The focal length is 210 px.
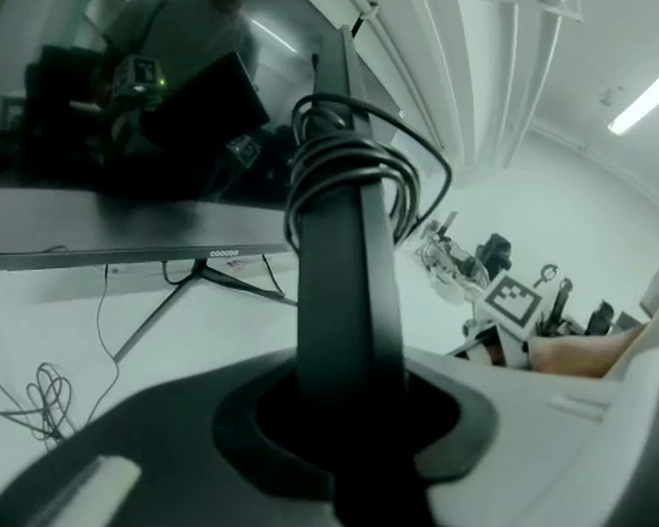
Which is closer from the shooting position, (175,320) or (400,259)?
(175,320)

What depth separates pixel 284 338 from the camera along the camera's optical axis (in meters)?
0.351

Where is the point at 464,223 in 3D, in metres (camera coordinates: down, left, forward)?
(-0.577, -2.033, 2.726)

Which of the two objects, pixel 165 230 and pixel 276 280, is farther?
pixel 276 280

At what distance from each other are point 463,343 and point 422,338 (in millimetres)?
162

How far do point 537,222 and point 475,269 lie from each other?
2295 millimetres

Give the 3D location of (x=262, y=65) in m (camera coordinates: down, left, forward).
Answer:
(-0.220, 0.082, 0.171)

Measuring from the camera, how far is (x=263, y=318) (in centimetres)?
37.1

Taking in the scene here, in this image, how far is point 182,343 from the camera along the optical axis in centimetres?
25.9

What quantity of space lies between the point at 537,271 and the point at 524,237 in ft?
1.795

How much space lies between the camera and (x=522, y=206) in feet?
7.235

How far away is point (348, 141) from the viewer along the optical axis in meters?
0.087

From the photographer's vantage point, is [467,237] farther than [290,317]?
Yes

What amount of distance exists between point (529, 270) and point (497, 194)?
1.220m

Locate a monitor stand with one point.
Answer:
(344,234)

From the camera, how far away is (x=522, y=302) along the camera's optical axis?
16.8cm

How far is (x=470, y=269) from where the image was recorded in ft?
3.854

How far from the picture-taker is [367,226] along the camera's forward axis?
82mm
